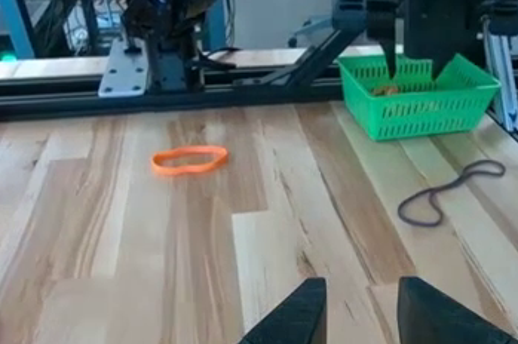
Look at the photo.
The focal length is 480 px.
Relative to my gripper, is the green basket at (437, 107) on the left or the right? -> right
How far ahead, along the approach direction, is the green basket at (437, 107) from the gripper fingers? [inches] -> around 16.3 in
